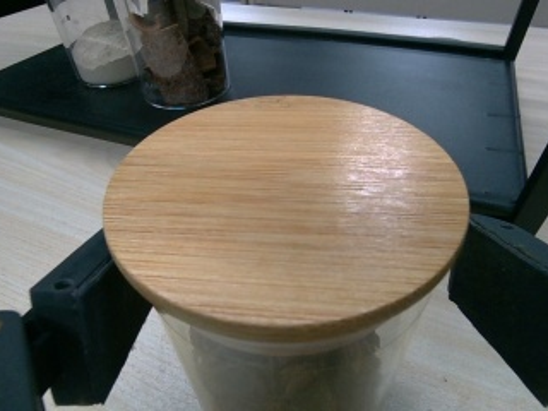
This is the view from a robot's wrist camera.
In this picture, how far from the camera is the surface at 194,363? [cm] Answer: about 7.6 cm
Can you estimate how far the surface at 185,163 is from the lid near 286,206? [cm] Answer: about 2.4 cm
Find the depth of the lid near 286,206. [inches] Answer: about 2.5 in
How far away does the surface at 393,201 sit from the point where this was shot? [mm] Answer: about 65 mm
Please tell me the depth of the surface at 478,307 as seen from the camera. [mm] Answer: about 80 mm
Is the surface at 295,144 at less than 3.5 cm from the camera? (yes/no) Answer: no
